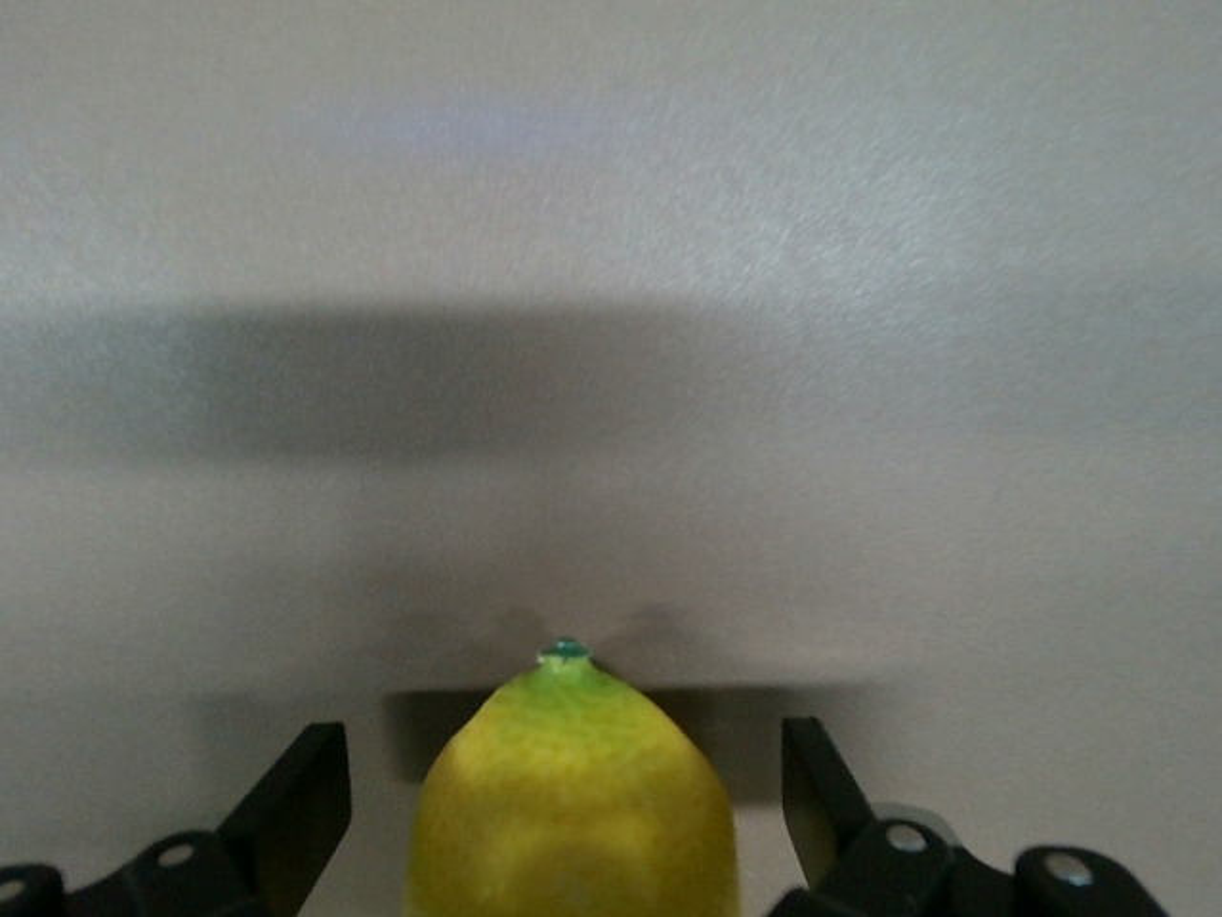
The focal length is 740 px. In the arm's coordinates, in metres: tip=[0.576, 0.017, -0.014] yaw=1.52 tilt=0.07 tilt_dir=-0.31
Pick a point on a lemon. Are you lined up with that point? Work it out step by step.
Lemon: pixel (569, 803)
Going straight down, the gripper lands at: (567, 730)
Gap right in the picture: about 0.004 m
Gap up in the picture: about 0.010 m (measured parallel to the ground, though from here the point appears below the landing spot)
Picture right, in the arm's axes = (cos(yaw), sin(yaw)) = (cos(1.52), sin(1.52)) = (0.051, 0.999)
Picture up, in the arm's axes = (-sin(yaw), cos(yaw)) = (-0.999, 0.051)
Move = gap right * picture right + gap up * picture up = 0.004 * (0.051, 0.999) + 0.010 * (-0.999, 0.051) = (-0.010, 0.005) m
Target = tip + move = (0.576, 0.017) + (-0.010, 0.005) = (0.566, 0.022) m
Length of the move = sqrt((-0.010)^2 + 0.005^2) = 0.011 m
Lined up (within 0.02 m)? 0.011 < 0.02, so yes
